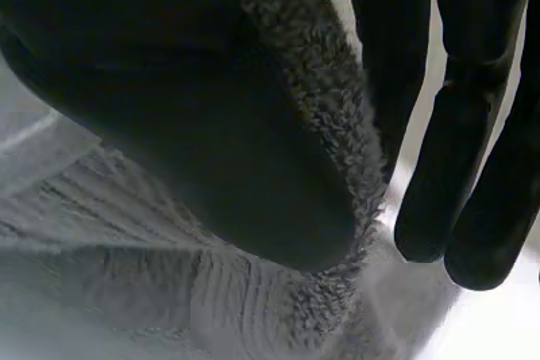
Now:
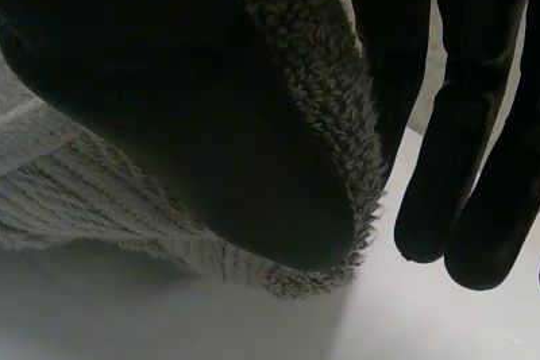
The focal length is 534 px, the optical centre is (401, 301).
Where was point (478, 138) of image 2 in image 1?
on the gripper
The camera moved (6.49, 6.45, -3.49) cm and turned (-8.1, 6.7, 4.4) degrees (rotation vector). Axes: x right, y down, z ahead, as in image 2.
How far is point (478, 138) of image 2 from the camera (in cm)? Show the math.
Same point in image 1: it moves with the camera, so can't triangulate
Depth by eye ≈ 13.4 cm
